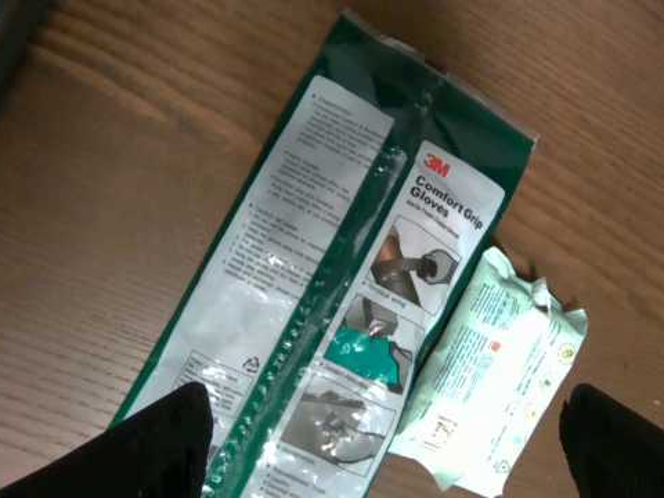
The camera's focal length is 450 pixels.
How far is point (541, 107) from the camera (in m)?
0.288
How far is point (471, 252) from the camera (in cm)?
26.3
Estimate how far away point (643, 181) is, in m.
0.308
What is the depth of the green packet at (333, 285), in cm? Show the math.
Physical size ≈ 13.2 cm
Edge pixels: (222, 224), (433, 340)
Size in pixels = √((433 - 222)² + (340 - 224)²) = 241 px
Distance from the camera = focal length · physical size / size in pixels = 450 · 13.2 / 241 = 24.6 cm
